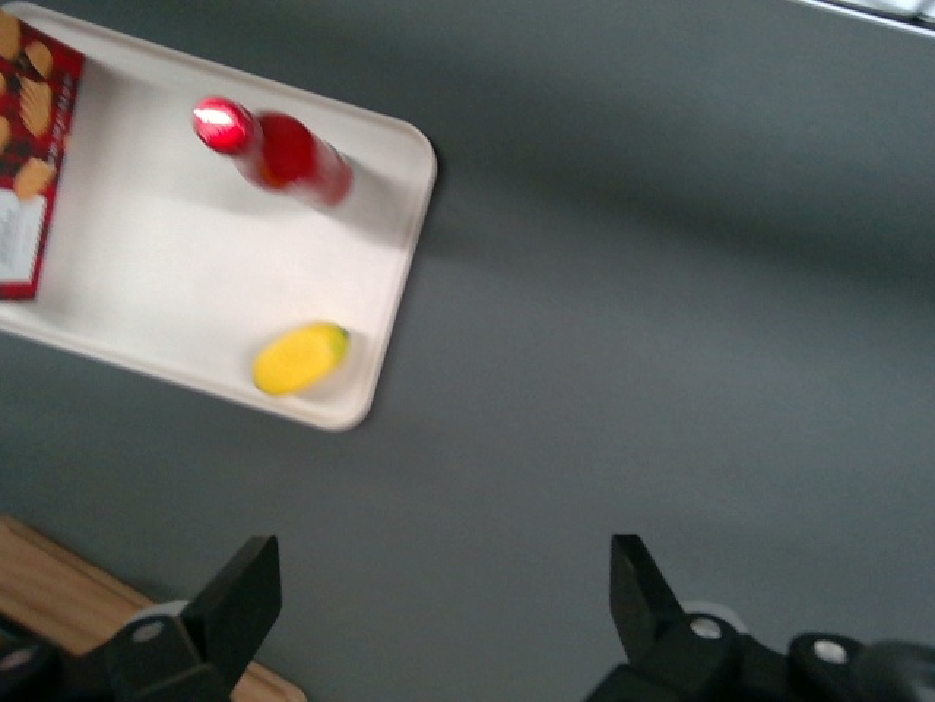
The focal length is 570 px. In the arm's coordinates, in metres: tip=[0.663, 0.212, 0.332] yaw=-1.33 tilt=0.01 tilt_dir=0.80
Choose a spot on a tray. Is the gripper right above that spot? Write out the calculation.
Tray: pixel (180, 266)
Where the gripper would land: (466, 364)
Error right in the picture: about -0.245 m
Error up in the picture: about 0.091 m
Picture right, in the arm's axes = (cos(yaw), sin(yaw)) = (cos(-1.33), sin(-1.33)) = (0.238, -0.971)
Picture up, in the arm's axes = (-sin(yaw), cos(yaw)) = (0.971, 0.238)
Move = error right * picture right + error up * picture up = -0.245 * (0.238, -0.971) + 0.091 * (0.971, 0.238) = (0.030, 0.260) m
Target = tip + move = (0.663, 0.212) + (0.030, 0.260) = (0.693, 0.472) m
Distance to move = sqrt(0.030^2 + 0.260^2) = 0.262 m
Lined up (within 0.02 m)? 0.262 >= 0.02, so no
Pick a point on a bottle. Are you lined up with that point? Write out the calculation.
Bottle: pixel (273, 149)
Where the gripper would land: (466, 364)
Error right in the picture: about -0.103 m
Error up in the picture: about 0.150 m
Picture right, in the arm's axes = (cos(yaw), sin(yaw)) = (cos(-1.33), sin(-1.33)) = (0.238, -0.971)
Picture up, in the arm's axes = (-sin(yaw), cos(yaw)) = (0.971, 0.238)
Move = error right * picture right + error up * picture up = -0.103 * (0.238, -0.971) + 0.150 * (0.971, 0.238) = (0.121, 0.136) m
Target = tip + move = (0.663, 0.212) + (0.121, 0.136) = (0.784, 0.348) m
Distance to move = sqrt(0.121^2 + 0.136^2) = 0.182 m
Lined up (within 0.02 m)? 0.182 >= 0.02, so no
